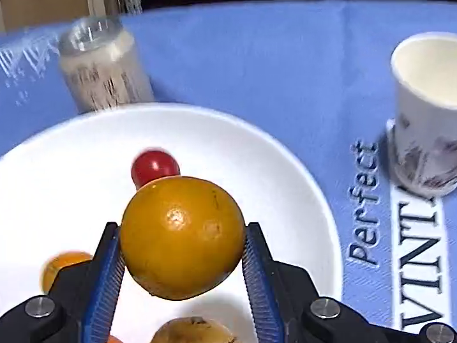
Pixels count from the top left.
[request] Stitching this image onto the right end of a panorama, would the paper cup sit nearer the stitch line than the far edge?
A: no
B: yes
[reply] A
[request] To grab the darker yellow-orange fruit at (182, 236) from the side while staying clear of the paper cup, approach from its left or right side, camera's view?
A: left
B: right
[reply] A
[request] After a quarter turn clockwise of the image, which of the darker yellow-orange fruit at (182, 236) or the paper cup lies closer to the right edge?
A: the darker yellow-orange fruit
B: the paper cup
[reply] B
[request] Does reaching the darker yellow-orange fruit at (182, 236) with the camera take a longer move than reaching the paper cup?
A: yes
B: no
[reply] B
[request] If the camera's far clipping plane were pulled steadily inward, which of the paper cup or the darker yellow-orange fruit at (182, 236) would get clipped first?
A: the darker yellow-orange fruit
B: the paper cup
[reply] B
